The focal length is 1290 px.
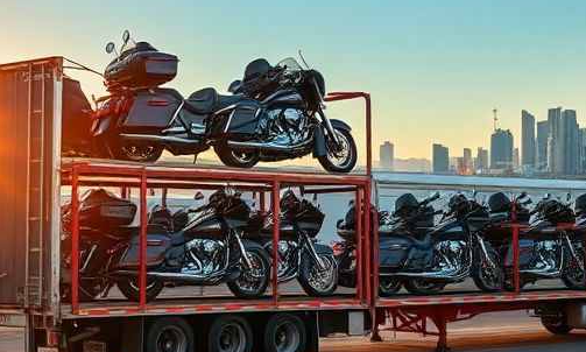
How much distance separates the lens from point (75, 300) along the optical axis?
16.3m

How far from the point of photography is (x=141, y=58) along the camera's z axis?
59.5 feet

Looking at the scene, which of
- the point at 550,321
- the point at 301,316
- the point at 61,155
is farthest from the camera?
the point at 550,321

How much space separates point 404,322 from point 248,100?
4953mm

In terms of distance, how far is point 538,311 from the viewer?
24.5 metres

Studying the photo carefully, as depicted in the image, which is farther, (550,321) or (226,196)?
(550,321)

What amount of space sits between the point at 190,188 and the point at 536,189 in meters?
6.92

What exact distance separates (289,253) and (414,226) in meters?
2.91

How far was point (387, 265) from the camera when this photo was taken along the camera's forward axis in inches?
828

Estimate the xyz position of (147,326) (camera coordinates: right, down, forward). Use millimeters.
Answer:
(-1960, 2033, 17547)

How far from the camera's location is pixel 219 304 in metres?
18.1

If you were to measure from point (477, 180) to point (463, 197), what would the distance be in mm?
394

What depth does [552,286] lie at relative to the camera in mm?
23793

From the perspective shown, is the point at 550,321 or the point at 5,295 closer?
the point at 5,295

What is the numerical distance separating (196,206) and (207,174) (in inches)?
77.0

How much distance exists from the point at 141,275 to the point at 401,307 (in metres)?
5.13

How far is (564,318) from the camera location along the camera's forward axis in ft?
80.1

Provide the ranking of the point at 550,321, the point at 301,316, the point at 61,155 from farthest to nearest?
the point at 550,321 > the point at 301,316 > the point at 61,155

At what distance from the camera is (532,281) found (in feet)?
76.2

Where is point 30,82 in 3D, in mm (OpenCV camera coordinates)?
(-3312, -1187, 16480)

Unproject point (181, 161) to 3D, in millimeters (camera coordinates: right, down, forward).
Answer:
(-1564, -205, 18167)

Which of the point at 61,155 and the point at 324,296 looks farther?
the point at 324,296

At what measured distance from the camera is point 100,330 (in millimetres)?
17781
